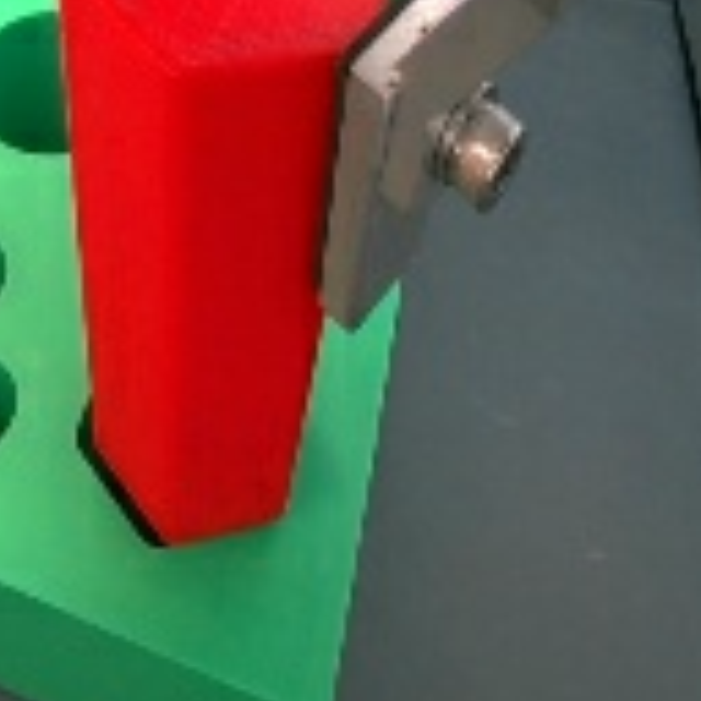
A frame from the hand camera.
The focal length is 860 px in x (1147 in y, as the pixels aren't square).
How far away does the point at (x=19, y=539) sit from the point where this was shot, in centimetres? Just the number.
Answer: 17.8
What distance is the point at (x=429, y=681) from the camera at, in centimetres? Just the number.
Answer: 23.8
Calculate the distance from the point at (x=347, y=216) to the point at (x=46, y=320). I need it in centimetres. Just the number.
Answer: 10.9
